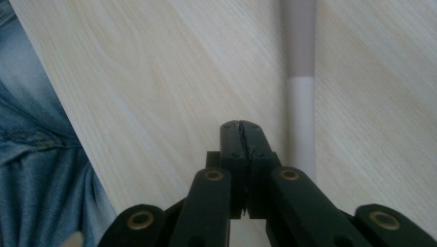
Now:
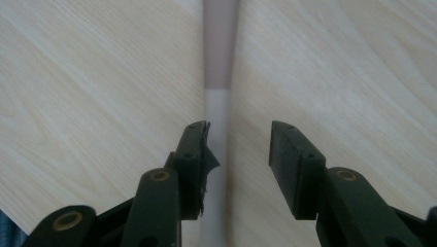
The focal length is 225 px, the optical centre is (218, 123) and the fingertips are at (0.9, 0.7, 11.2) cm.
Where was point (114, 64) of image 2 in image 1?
[249, 42]
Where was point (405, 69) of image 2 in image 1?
out of view
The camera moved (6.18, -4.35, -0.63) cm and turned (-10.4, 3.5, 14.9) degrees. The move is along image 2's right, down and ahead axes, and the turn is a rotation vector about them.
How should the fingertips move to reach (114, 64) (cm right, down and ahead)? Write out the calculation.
Same point in image 1: (249, 42)
Lens distortion: small
Without the rotation = (249, 42) rotated by (10.4, -3.5, -14.9) degrees = (208, -11)
Shift in x = 208 - 114 = 94 px
Pixels from centre = 208 - 218 = -10 px
Depth = (focal length * move right - pixels from centre * move ahead) / shift = (225 * 6.18 - (-10) * (-0.63)) / 94 = (1390.5 - 6.3) / 94 = 1384.2 / 94 = 14.7 cm
Right of the camera = (x - centre x) * depth / focal length = (114 - 218) * 14.7 / 225 = -6.8 cm
Down from the camera = (y - centre y) * depth / focal length = (64 - 123) * 14.7 / 225 = -3.9 cm
Offset = (right, down, depth) - fingertips = (-6.8, -3.9, 14.7) - (0.9, 0.7, 11.2) = (-7.7, -4.6, 3.5) cm
Would the fingertips close on that exact spot? no
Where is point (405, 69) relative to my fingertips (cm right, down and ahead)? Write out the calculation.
Same point in image 1: out of view, so can't triangulate
Depth by eye: about 12.4 cm
Right of the camera: about 10.5 cm
Down from the camera: about -3.0 cm
Offset = (right, down, depth) - fingertips = (10.5, -3.0, 12.4) - (0.9, 0.7, 11.2) = (9.6, -3.7, 1.2) cm
Would the fingertips close on that exact spot? no
